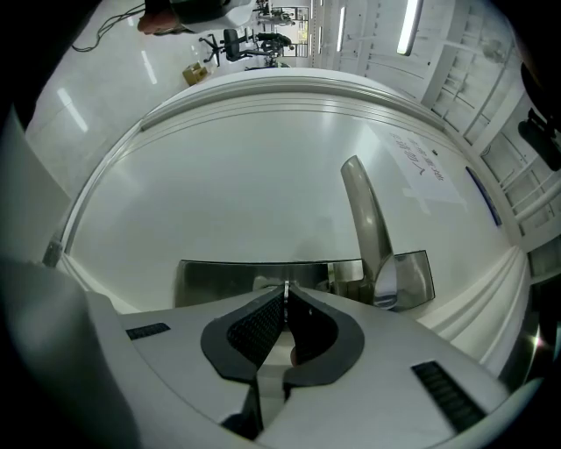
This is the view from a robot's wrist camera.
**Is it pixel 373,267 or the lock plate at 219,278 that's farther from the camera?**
The lock plate at 219,278

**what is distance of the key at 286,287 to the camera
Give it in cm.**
Around 10.0 cm

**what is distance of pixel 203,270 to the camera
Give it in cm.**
Around 13.7 cm

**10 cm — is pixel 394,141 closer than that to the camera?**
No

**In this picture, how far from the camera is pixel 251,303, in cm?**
Around 7.6 cm

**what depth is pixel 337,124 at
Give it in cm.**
Around 28.4 cm

